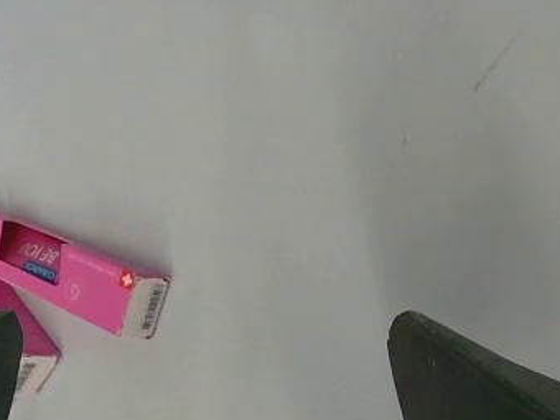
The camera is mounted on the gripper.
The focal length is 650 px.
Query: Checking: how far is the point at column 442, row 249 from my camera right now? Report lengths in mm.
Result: 301
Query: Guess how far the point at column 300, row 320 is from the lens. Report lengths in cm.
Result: 32.6
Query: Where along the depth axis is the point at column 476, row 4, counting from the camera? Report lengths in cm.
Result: 31.6
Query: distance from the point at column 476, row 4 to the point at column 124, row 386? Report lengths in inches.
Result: 10.9
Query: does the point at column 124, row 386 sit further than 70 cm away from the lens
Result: no
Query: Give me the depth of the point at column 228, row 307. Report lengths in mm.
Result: 347
